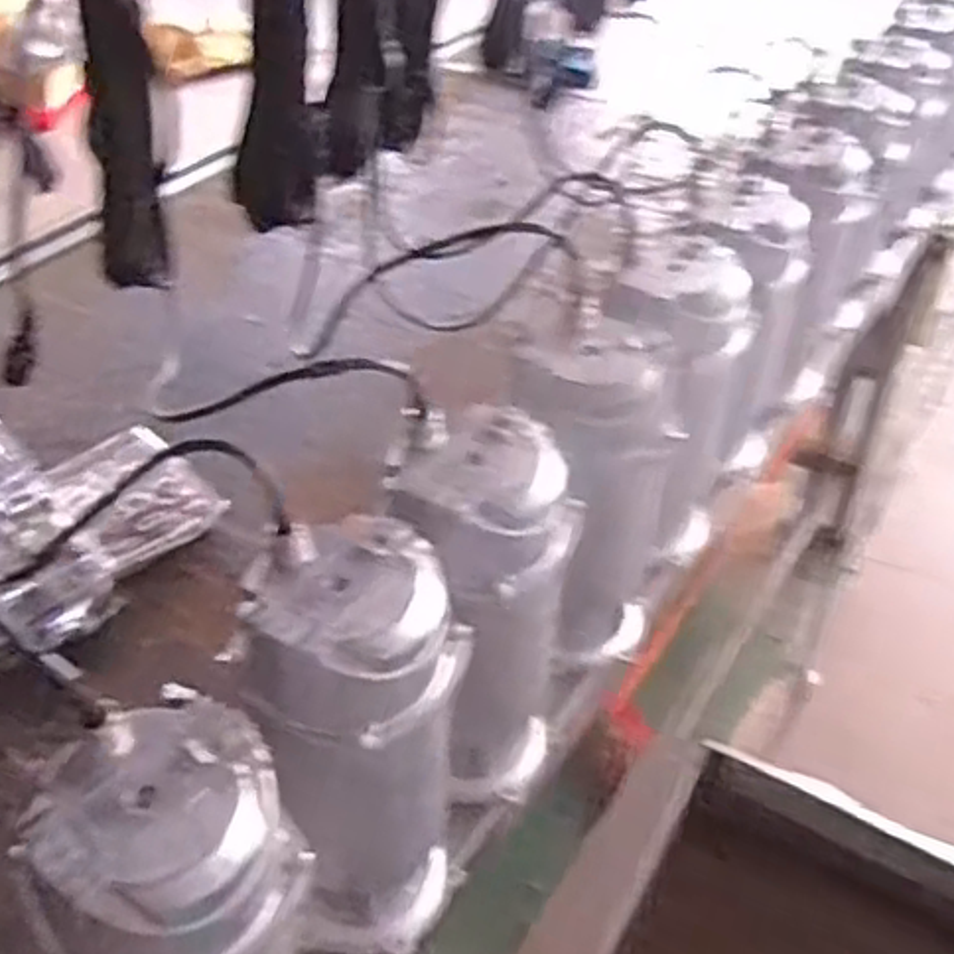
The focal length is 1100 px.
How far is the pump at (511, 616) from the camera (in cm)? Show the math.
Edge pixels: (454, 421), (533, 775)
Physical size ≈ 26.8 cm
Apparent size = √((533 − 454)² + (775 − 421)²) = 363 px
Distance from the camera = focal length × physical size / apparent size = 1100 × 26.8 / 363 = 81.2 cm
